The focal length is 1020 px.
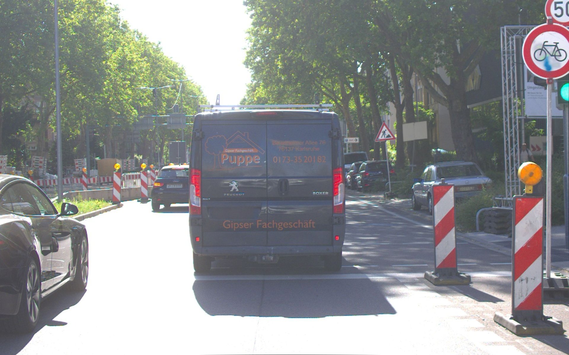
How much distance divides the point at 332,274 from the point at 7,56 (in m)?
57.2

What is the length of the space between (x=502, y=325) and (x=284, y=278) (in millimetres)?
4285

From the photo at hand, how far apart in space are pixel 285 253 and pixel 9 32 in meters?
50.8

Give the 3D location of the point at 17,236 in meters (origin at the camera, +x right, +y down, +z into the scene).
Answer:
(-2.15, 0.51, 8.24)

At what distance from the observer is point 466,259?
49.7ft

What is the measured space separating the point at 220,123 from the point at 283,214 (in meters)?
1.37

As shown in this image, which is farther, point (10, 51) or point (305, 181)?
point (10, 51)

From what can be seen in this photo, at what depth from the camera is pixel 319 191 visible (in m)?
12.6

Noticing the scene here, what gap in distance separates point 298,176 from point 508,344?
4626 mm

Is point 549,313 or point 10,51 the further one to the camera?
point 10,51

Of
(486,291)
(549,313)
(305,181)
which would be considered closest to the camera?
(549,313)

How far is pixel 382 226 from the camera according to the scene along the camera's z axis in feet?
76.4

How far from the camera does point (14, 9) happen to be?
2341 inches

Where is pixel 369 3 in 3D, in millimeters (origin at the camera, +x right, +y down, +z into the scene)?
(3060, -5942, 35505)

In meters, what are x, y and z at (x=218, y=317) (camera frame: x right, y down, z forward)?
(-0.62, 1.38, 9.84)

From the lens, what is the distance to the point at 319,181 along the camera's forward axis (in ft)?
41.4

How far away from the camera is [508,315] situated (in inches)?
367

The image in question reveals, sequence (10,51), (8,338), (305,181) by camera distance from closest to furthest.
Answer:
(8,338), (305,181), (10,51)

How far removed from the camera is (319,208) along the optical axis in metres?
12.6

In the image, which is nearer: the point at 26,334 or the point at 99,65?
the point at 26,334

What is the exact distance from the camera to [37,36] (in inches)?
2391

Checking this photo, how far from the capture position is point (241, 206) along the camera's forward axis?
12656 mm

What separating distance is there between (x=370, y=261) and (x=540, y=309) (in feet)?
20.0
